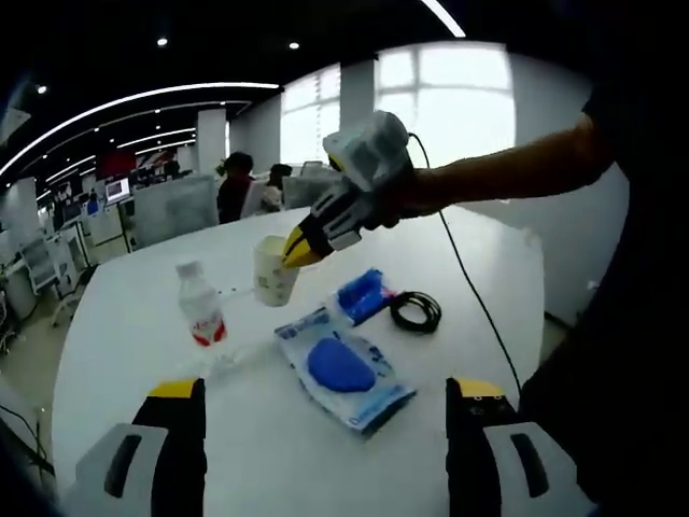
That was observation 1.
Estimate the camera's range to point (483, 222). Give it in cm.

Point (483, 222) sits about 113.3 centimeters away.

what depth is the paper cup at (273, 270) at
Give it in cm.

28.7 centimeters or so.

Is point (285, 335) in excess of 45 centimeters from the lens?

no

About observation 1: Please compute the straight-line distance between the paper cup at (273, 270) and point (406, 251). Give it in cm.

~50.3 centimeters

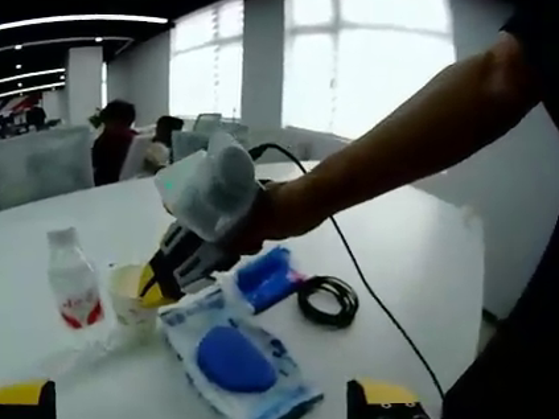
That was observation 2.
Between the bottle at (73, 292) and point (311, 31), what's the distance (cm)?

Close to 312.7 centimeters.

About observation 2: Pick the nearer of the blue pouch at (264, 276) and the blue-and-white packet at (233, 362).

The blue-and-white packet, I think.

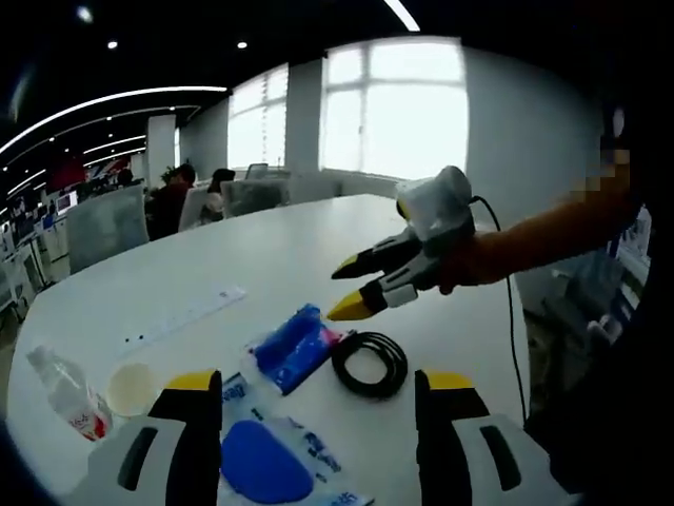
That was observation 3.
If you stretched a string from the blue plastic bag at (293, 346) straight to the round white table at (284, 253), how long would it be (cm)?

Approximately 36.9 centimeters.

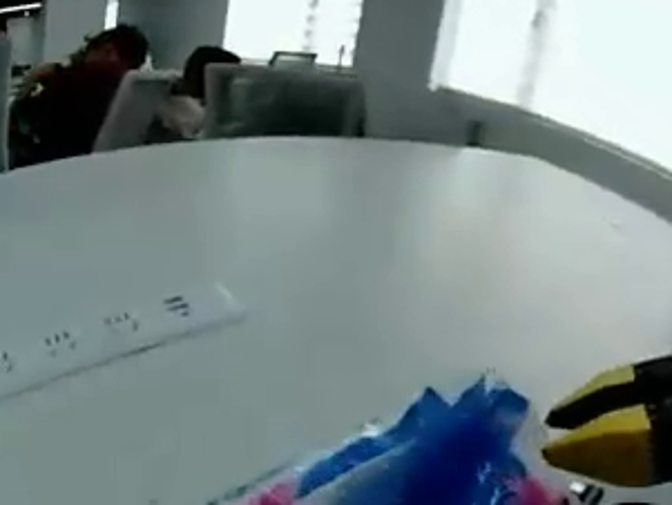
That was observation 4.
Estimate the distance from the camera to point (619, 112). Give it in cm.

Somewhere near 186.1 centimeters.

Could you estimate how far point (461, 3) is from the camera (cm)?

That's 250.2 centimeters.

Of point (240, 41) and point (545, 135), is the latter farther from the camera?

no

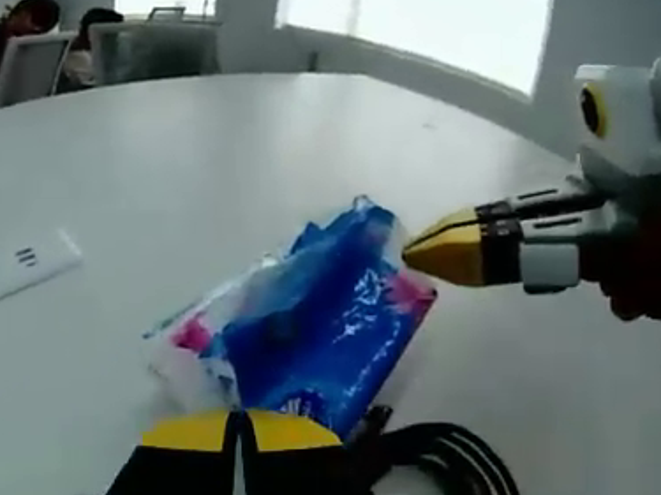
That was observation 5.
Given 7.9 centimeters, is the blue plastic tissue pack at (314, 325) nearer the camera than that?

no

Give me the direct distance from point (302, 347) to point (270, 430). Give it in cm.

Roughly 5.0 centimeters in a straight line.

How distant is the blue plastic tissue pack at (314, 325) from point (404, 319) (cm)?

roughly 4.2 centimeters

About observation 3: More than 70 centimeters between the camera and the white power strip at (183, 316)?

no

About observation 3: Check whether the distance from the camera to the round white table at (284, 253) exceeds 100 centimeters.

no

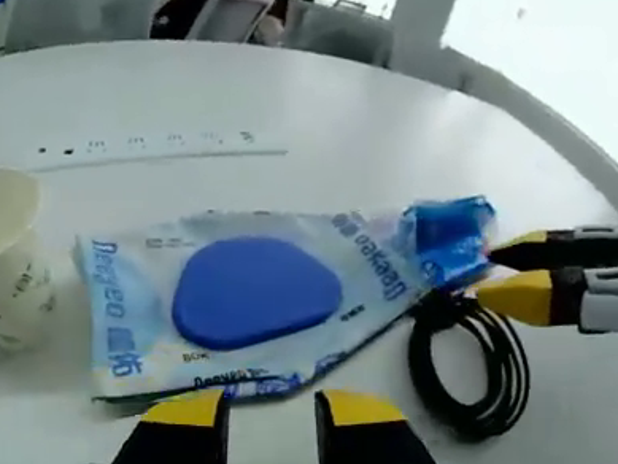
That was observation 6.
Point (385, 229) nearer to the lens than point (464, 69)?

yes

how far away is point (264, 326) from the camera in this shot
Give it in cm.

18.4 centimeters.

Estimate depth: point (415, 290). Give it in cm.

Depth: 24.0 centimeters.

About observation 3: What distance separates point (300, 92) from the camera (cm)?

246.4 centimeters.

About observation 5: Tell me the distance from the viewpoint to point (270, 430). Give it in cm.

Roughly 9.4 centimeters.

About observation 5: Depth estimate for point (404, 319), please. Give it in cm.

16.3 centimeters.

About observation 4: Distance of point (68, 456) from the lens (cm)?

Roughly 18.2 centimeters.

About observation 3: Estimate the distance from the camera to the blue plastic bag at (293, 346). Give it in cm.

The depth is 30.1 centimeters.

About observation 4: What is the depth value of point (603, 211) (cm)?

It's 85.2 centimeters away.

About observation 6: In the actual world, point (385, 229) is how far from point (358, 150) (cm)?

It's about 17.2 centimeters.

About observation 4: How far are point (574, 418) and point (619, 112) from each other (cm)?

It's about 218.9 centimeters.

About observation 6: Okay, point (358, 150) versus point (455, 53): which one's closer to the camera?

point (358, 150)

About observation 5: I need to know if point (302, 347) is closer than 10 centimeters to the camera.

no

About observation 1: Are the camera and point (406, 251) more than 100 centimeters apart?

no

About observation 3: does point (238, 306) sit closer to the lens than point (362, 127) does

yes

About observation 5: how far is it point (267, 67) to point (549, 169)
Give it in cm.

About 230.4 centimeters apart.

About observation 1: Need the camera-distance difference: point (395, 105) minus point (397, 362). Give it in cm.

Roughly 190.1 centimeters farther from the camera.

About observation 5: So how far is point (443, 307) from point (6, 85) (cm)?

About 143.4 centimeters apart.

